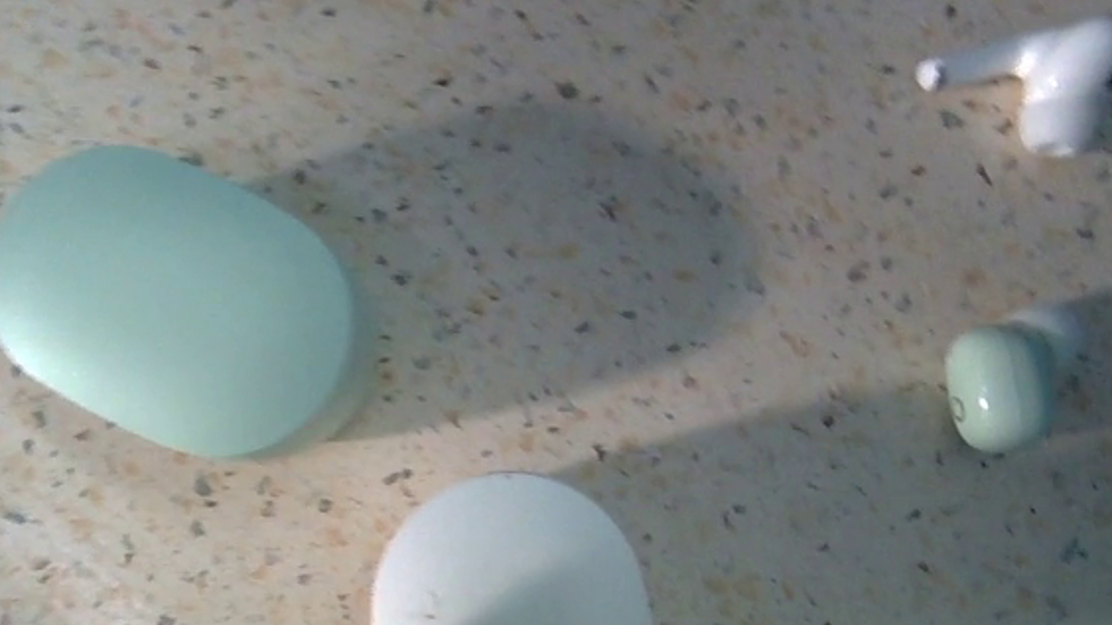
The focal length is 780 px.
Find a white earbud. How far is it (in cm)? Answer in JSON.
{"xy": [1067, 68], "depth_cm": 12.9}
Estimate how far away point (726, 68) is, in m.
0.143
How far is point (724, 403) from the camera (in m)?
0.136
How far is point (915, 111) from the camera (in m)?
0.142
